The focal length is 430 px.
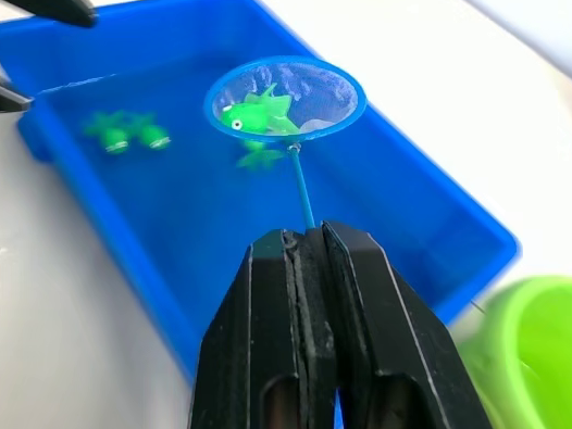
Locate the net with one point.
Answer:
(284, 101)

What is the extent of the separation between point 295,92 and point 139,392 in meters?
0.17

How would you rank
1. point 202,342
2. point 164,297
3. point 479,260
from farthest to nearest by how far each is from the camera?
point 479,260
point 164,297
point 202,342

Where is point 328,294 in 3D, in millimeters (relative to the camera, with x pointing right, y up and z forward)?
(7, -13, 72)

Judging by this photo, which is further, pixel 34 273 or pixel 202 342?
pixel 34 273

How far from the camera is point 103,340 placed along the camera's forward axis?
23.5cm

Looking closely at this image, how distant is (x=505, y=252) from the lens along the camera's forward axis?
234 mm

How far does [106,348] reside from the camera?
233 mm

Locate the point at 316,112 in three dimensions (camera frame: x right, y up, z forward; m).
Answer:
(0.014, 0.048, 0.200)

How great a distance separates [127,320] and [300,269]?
199 millimetres

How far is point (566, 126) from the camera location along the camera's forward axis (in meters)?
0.48

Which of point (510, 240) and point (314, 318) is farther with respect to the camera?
point (510, 240)

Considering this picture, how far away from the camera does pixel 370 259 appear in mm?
71

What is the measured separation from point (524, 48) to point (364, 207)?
0.44 metres

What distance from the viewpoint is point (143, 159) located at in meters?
0.29

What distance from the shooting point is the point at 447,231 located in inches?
10.52

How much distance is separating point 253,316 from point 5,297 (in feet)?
0.78

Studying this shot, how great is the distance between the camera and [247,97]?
224 millimetres
